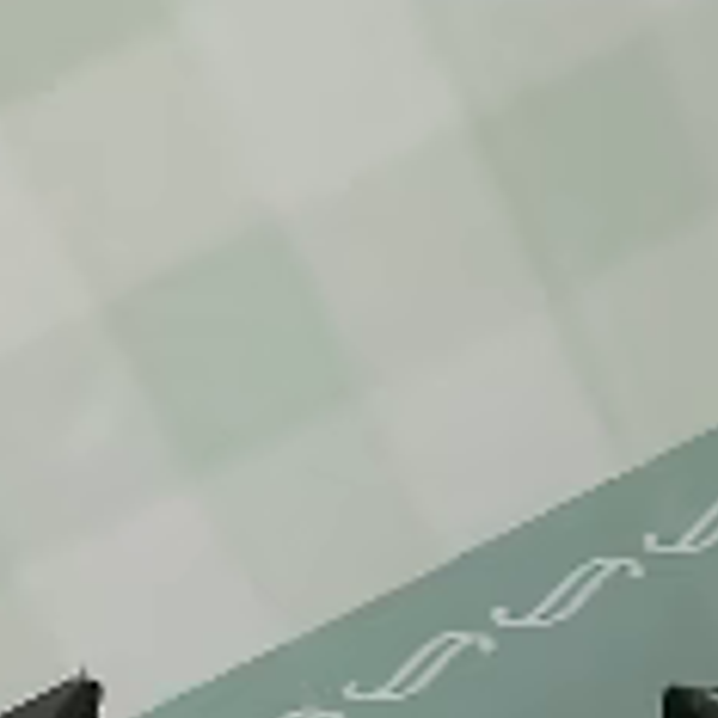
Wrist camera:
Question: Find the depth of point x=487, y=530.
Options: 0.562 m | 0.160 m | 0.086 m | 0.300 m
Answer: 0.300 m

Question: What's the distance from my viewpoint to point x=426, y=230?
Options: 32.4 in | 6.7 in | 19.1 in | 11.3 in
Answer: 11.3 in

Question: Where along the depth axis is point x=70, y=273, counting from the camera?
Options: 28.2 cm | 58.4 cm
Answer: 28.2 cm

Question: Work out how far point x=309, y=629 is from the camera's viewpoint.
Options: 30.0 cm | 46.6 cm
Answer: 30.0 cm

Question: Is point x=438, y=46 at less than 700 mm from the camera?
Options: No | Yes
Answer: Yes

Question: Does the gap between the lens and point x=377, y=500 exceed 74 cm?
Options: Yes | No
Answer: No

